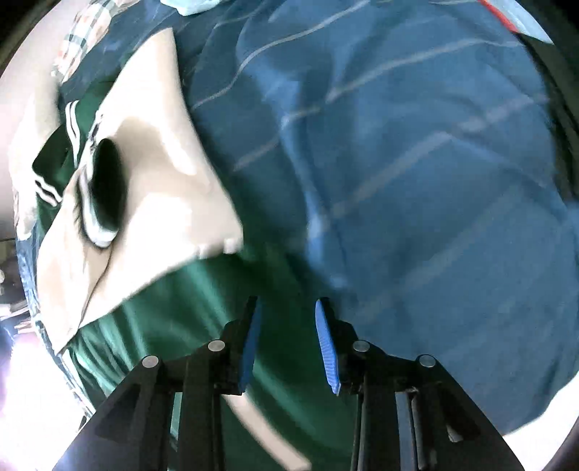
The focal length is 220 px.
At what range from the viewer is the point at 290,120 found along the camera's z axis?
0.413 ft

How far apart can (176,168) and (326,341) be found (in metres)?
0.143

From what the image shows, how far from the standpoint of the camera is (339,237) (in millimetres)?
128

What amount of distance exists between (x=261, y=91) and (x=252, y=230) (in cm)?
9.7

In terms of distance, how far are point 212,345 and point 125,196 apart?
16.2 cm

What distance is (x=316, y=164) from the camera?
12.6 centimetres

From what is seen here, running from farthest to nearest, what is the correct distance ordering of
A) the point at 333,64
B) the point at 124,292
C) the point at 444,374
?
1. the point at 124,292
2. the point at 333,64
3. the point at 444,374

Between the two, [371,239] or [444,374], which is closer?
[444,374]

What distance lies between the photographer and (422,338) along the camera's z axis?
0.124 meters

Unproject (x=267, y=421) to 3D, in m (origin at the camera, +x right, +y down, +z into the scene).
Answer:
(-0.019, 0.135, 0.132)

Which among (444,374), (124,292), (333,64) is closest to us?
(444,374)

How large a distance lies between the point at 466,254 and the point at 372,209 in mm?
74

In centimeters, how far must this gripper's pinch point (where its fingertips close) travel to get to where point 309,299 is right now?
1.2

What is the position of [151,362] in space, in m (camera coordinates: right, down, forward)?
(-0.051, 0.042, 0.061)

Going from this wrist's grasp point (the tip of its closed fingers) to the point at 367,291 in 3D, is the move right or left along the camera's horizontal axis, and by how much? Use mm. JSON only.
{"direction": "right", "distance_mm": 44}

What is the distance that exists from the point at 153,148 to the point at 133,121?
0.051m

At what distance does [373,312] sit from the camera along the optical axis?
129 mm

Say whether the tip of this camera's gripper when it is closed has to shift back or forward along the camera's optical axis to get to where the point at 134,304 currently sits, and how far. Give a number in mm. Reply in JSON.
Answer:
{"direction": "forward", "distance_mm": 33}

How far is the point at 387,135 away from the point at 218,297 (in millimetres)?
144

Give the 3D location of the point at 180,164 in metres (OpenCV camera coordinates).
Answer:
(-0.077, -0.056, 0.134)

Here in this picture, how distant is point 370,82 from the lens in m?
0.114

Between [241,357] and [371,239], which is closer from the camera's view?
[241,357]

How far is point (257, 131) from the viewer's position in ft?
0.427

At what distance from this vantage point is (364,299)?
12.9 cm

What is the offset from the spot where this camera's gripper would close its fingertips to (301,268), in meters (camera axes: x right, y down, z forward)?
(0.005, -0.023, 0.005)

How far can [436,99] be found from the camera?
105 mm

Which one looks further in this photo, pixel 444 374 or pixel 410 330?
pixel 410 330
